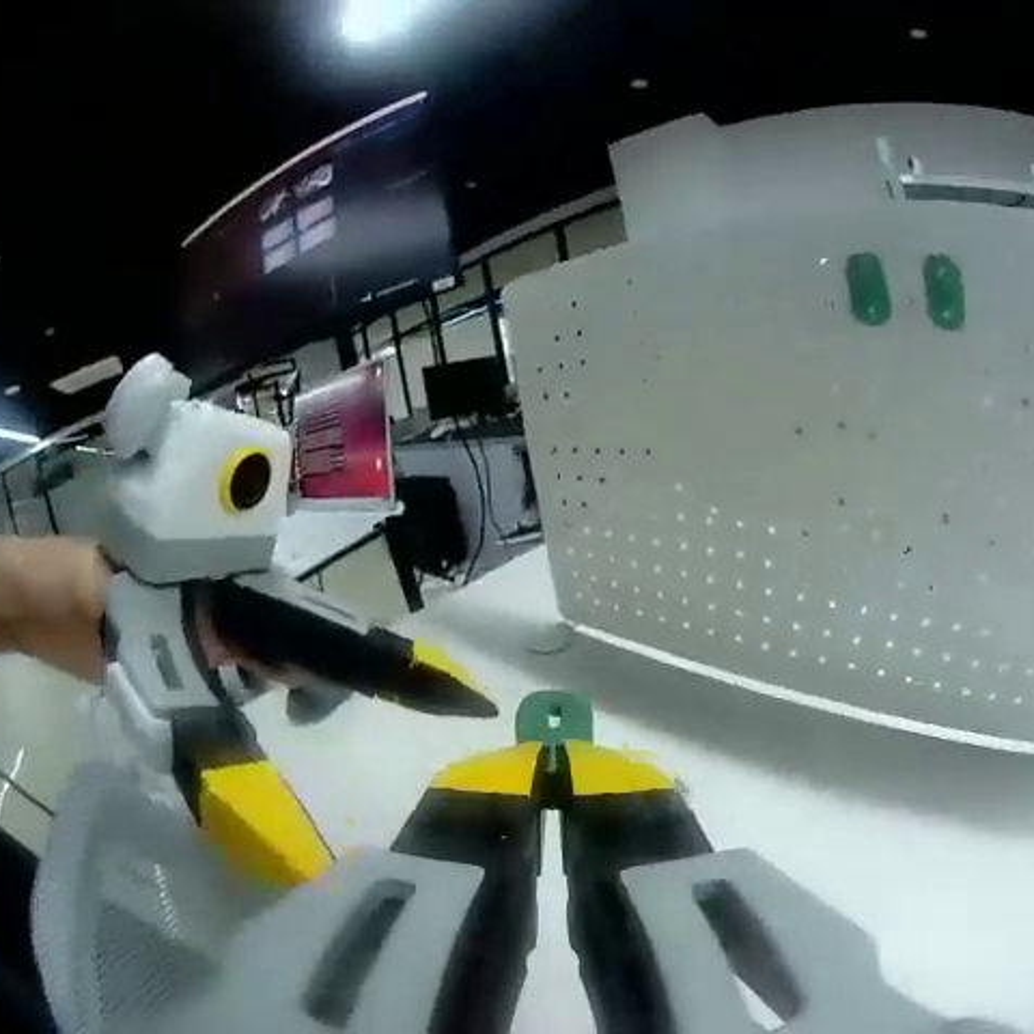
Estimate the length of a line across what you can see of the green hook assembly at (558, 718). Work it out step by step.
True size ≈ 2.4 cm
Edge pixels: (515, 718), (591, 718)
Size in the image = 591 - 515 = 76 px
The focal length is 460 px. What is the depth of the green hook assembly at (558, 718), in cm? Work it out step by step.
Distance from the camera = focal length * true size / size in the image = 460 * 2.4 / 76 = 14.5 cm
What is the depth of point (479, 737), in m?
0.368
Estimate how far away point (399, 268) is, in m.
0.530
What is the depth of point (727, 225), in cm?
23.4
